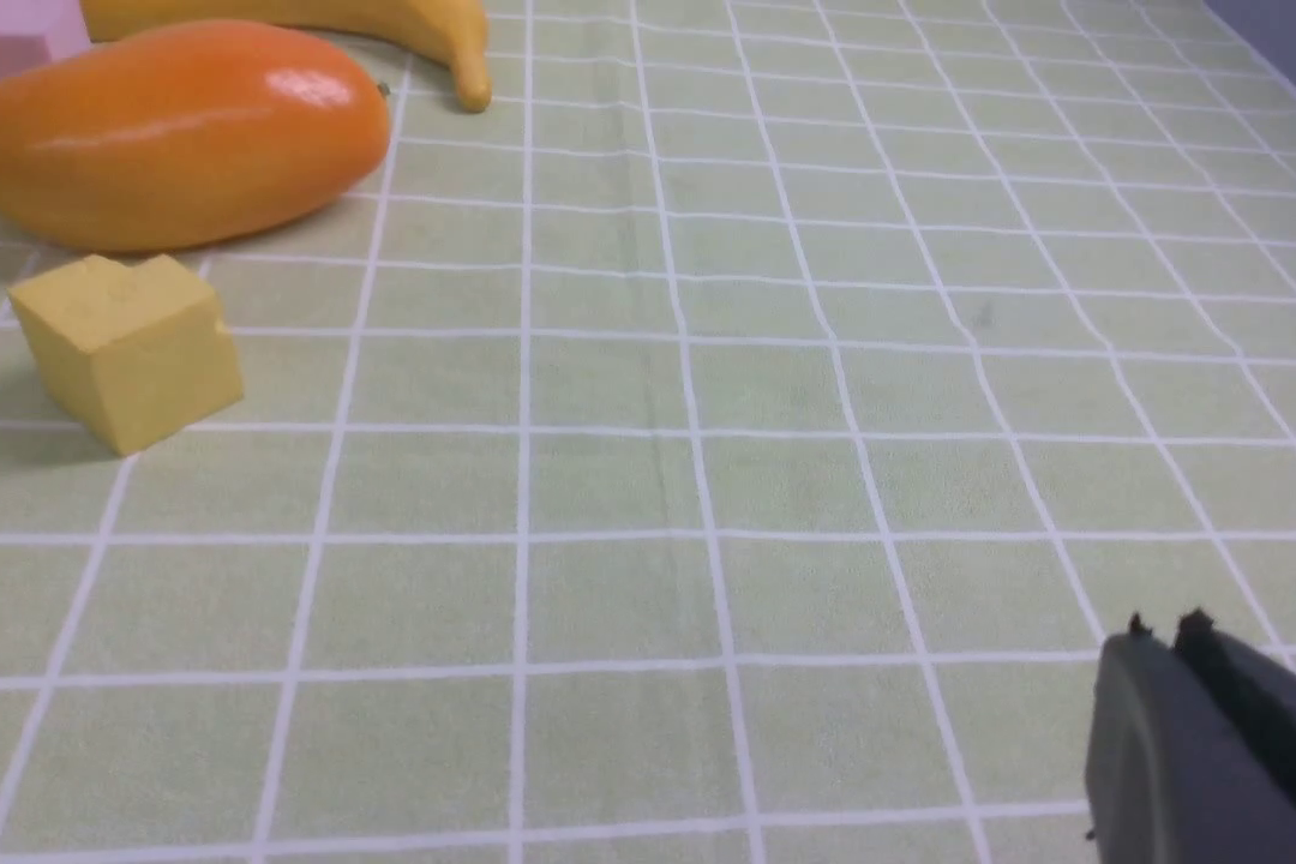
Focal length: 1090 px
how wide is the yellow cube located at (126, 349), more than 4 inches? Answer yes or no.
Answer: No
